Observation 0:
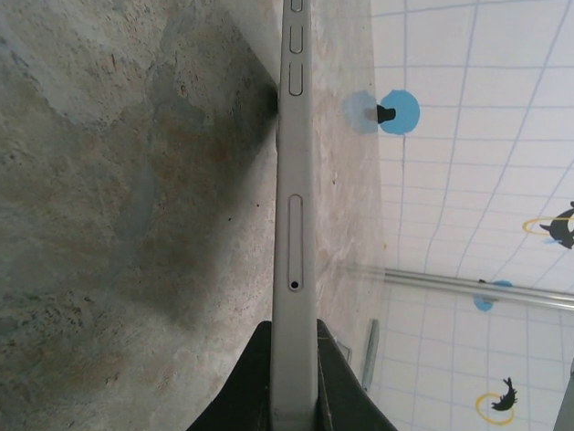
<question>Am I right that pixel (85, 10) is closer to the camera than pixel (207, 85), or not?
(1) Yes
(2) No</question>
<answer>1</answer>
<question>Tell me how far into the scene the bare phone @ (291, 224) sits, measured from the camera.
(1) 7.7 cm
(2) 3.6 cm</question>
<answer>1</answer>
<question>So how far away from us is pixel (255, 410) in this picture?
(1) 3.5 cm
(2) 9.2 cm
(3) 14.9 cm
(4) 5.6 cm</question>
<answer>4</answer>
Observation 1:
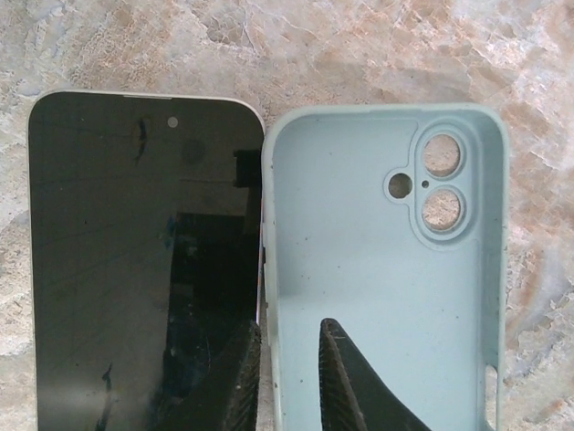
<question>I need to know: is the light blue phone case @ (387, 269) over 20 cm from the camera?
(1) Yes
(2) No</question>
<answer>2</answer>
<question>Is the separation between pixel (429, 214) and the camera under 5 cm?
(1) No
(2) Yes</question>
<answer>1</answer>
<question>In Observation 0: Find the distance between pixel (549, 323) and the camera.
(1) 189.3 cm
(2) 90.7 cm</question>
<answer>2</answer>
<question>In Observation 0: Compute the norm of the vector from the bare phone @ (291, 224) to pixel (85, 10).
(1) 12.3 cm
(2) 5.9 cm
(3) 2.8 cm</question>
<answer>2</answer>
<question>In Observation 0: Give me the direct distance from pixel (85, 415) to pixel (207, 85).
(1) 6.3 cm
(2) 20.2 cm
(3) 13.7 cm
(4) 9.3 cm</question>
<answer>4</answer>
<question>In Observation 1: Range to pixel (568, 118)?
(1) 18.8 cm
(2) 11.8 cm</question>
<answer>2</answer>
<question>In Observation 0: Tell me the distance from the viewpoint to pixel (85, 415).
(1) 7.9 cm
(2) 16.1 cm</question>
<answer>1</answer>
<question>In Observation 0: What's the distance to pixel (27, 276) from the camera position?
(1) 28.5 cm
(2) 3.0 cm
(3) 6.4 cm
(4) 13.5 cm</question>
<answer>3</answer>
